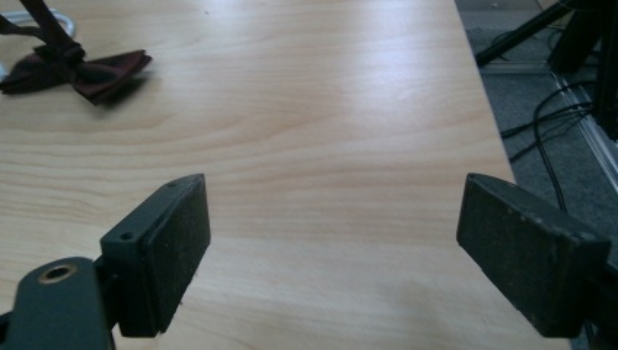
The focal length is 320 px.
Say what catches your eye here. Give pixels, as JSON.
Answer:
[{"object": "bow tie", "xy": [80, 72]}]

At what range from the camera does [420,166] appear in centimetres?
16.5

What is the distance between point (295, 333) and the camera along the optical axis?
0.124 m

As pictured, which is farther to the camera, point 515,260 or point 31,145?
point 31,145

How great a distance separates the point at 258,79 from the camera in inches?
8.79

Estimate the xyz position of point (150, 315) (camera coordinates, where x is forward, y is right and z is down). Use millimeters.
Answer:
(66, -33, 30)

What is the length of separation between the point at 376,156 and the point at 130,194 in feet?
0.443

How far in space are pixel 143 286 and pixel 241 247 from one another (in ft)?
0.273

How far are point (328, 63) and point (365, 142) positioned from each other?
0.264 ft

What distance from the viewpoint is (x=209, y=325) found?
12.8cm

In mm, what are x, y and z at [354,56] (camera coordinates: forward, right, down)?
(230, 34, -86)

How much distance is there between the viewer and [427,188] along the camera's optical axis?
0.158 m

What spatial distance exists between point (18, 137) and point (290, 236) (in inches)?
8.11

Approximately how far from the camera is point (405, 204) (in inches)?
6.02

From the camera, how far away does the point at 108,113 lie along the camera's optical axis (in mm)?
218

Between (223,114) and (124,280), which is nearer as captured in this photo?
(124,280)

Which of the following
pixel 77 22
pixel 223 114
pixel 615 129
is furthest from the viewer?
pixel 615 129

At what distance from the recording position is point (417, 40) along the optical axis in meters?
0.235
